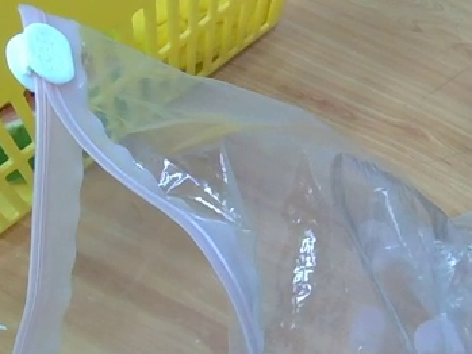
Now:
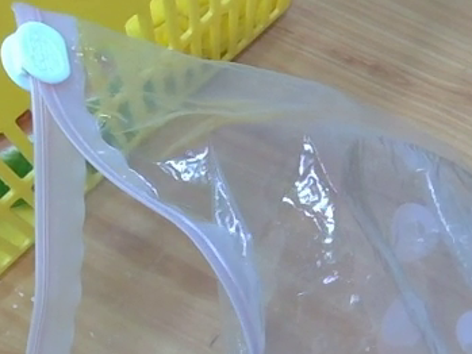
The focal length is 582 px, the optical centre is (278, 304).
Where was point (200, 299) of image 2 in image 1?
[162, 321]
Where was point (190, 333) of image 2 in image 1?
[152, 353]
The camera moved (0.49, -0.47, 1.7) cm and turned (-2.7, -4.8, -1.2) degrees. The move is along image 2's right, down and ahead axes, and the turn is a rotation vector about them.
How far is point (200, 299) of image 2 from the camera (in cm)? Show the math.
Match in image 1: (162, 321)
Lens distortion: small
Corrected for the turn = (162, 321) rotated by (2.7, 4.8, 1.2) degrees = (212, 292)
Parallax in x = 212 - 200 = 12 px
Pixels from centre = 212 - 278 = -66 px
Depth = (focal length * move right - pixels from centre * move ahead) / parallax = (582 * 0.49 - (-66) * 1.7) / 12 = (285.18 - (-112.2)) / 12 = 397.38 / 12 = 33.1 cm
